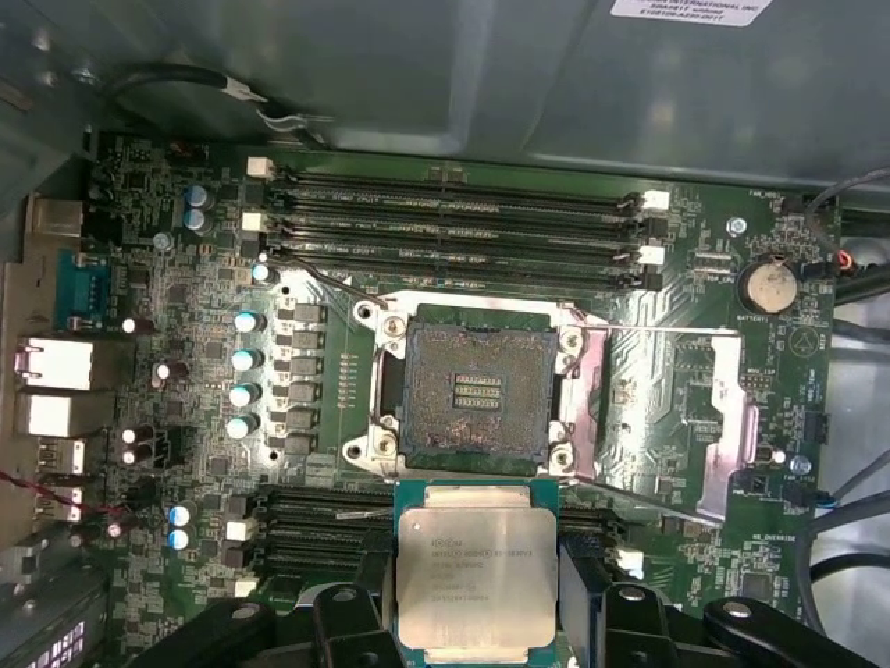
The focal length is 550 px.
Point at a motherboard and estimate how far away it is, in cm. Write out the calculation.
Location: (351, 323)
Edges: (117, 398), (822, 442)
Size in pixels = sqrt((822 - 117)^2 + (442 - 398)^2) = 706 px
Real size: about 28.6 cm
Depth = focal length * real size / size in pixels = 550 * 28.6 / 706 = 22.3 cm
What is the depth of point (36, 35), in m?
0.145
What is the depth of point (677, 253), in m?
0.223
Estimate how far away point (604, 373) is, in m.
0.223
